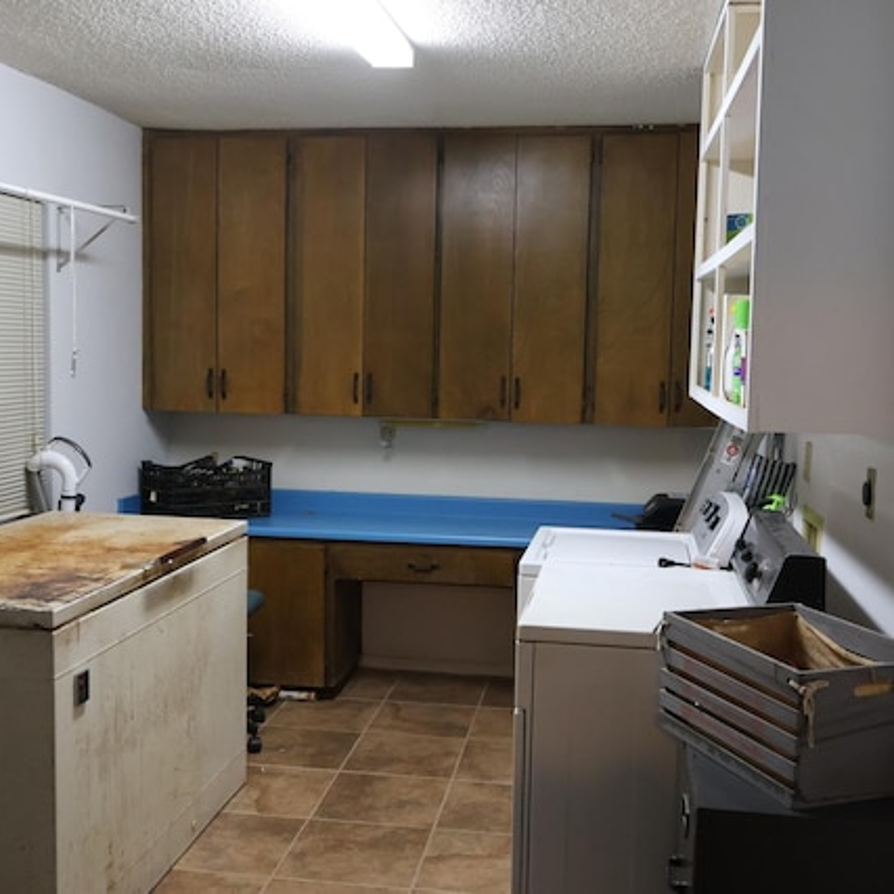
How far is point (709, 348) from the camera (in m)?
3.038
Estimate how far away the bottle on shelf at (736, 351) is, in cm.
240.2
